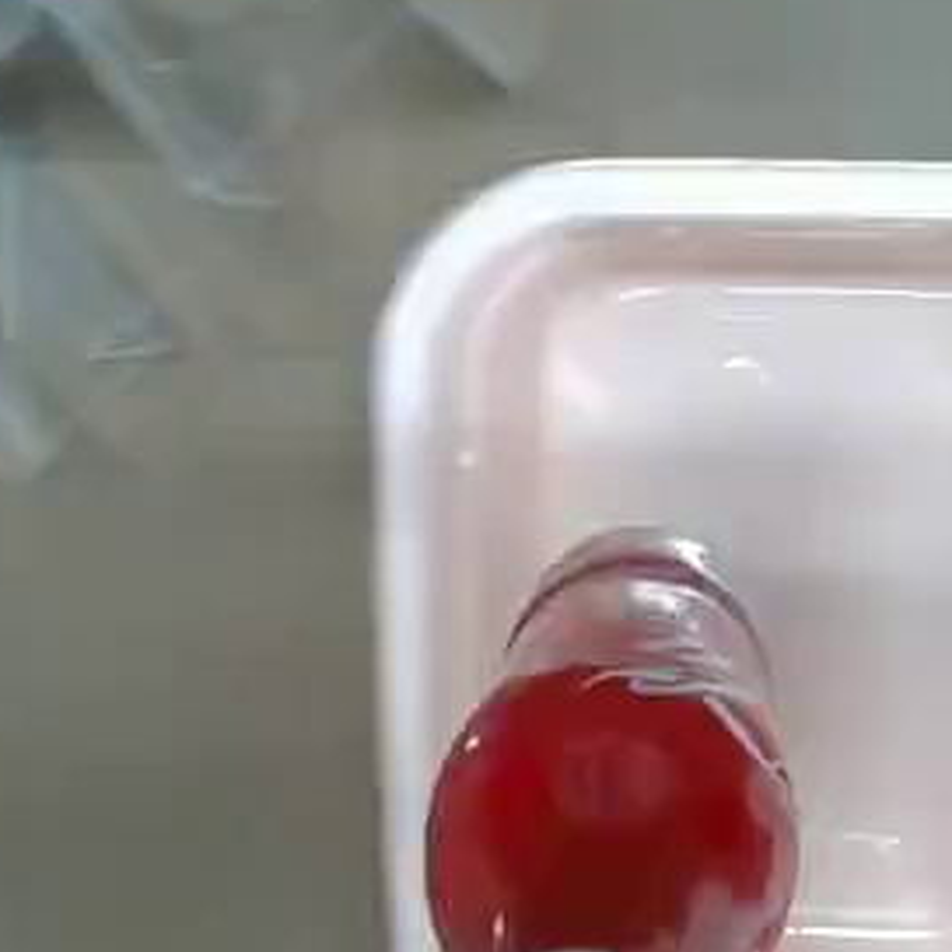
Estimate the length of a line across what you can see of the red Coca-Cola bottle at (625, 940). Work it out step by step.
Physical span ≈ 4.2 cm
Endpoints: (440, 930), (768, 949)
Apparent span = √((768 − 440)² + (949 − 930)²) = 329 px
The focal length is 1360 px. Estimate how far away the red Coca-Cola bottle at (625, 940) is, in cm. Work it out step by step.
Depth = focal length × physical span ÷ apparent span = 1360 × 4.2 ÷ 329 = 17.4 cm
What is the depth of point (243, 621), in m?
0.533
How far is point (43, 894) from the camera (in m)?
0.565
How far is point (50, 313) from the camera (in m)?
0.510
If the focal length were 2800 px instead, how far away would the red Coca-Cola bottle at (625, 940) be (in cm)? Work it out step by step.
Depth = focal length × physical span ÷ apparent span = 2800 × 4.2 ÷ 329 = 35.7 cm
